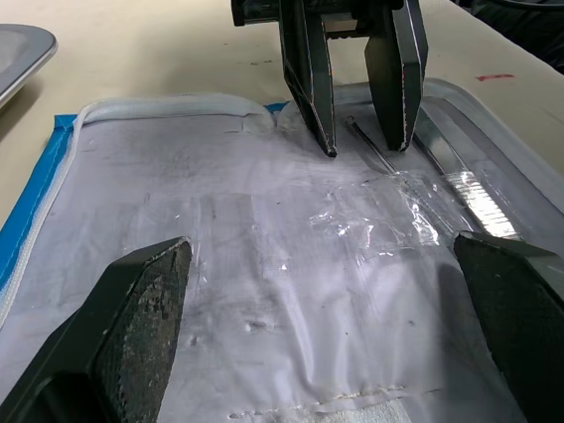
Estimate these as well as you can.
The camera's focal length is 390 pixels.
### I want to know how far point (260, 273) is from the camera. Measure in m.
Point (260, 273) appears at a camera distance of 0.109 m.

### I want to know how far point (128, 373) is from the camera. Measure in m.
Point (128, 373) appears at a camera distance of 0.063 m.

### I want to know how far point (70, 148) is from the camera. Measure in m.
Point (70, 148) appears at a camera distance of 0.151 m.

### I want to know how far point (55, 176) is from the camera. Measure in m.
Point (55, 176) appears at a camera distance of 0.139 m.

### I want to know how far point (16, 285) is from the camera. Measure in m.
Point (16, 285) appears at a camera distance of 0.104 m.

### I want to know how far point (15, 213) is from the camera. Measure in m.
Point (15, 213) appears at a camera distance of 0.124 m.

